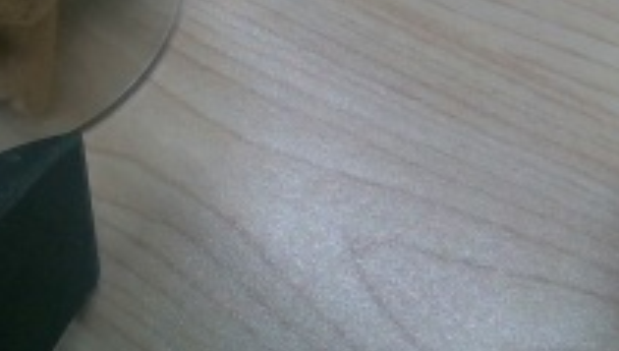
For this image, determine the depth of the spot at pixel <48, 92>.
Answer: Depth: 10.2 cm.
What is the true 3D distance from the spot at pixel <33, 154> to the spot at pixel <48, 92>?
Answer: Looks like 2.9 cm.
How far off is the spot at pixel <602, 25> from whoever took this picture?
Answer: Somewhere near 11.3 cm.
